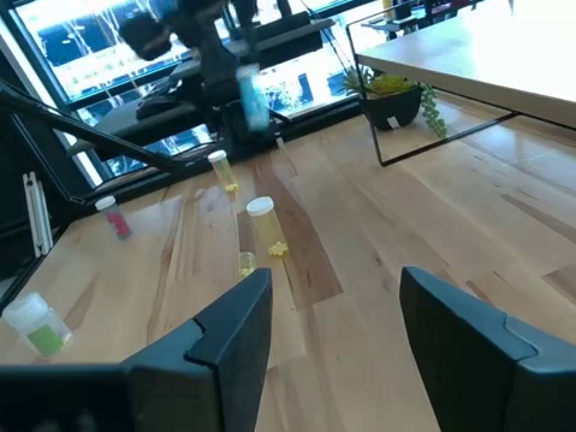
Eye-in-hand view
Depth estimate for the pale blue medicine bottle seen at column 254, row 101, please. 68.3 cm
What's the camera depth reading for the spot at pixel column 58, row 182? 70.9 cm
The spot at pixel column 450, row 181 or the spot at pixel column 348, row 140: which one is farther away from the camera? The spot at pixel column 348, row 140
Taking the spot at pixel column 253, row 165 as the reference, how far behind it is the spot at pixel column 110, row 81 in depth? 150.2 cm
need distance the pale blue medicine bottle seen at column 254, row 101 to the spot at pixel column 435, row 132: 31.2 cm
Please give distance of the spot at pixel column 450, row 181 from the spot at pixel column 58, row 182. 65.4 cm
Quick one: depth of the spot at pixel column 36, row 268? 60.0 cm
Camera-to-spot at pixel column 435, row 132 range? 55.2 cm
